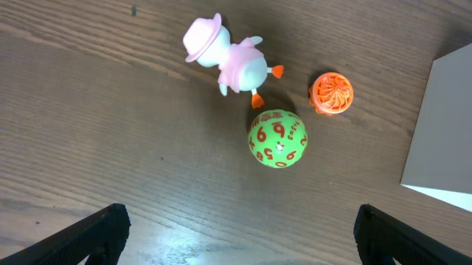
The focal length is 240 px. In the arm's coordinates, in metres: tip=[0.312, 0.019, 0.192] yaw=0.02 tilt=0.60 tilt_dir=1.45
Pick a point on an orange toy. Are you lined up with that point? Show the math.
Orange toy: at (332, 93)
Spot straight below the gripper: (221, 182)
Gap right in the image ≈ 0.133 m
Gap up in the image ≈ 0.111 m
Image right, in the arm's axes = (cos(yaw), sin(yaw)) = (cos(0.02), sin(0.02)) = (1.000, 0.020)
Image up, in the arm's axes = (-sin(yaw), cos(yaw)) = (-0.020, 1.000)
Move = gap right × image right + gap up × image up = 0.133 × (1.000, 0.020) + 0.111 × (-0.020, 1.000) = (0.131, 0.114) m
Target = tip + move = (0.312, 0.019) + (0.131, 0.114) = (0.443, 0.133) m
Distance to move = √(0.131² + 0.114²) = 0.174 m
Lined up (within 0.02 m)? 0.174 ≥ 0.02, so no
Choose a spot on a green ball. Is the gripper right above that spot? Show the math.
Green ball: at (277, 136)
Spot straight below the gripper: (221, 182)
Gap right in the image ≈ 0.054 m
Gap up in the image ≈ 0.051 m
Image right, in the arm's axes = (cos(yaw), sin(yaw)) = (cos(0.02), sin(0.02)) = (1.000, 0.020)
Image up, in the arm's axes = (-sin(yaw), cos(yaw)) = (-0.020, 1.000)
Move = gap right × image right + gap up × image up = 0.054 × (1.000, 0.020) + 0.051 × (-0.020, 1.000) = (0.053, 0.052) m
Target = tip + move = (0.312, 0.019) + (0.053, 0.052) = (0.365, 0.071) m
Distance to move = √(0.053² + 0.052²) = 0.074 m
Lined up (within 0.02 m)? 0.074 ≥ 0.02, so no
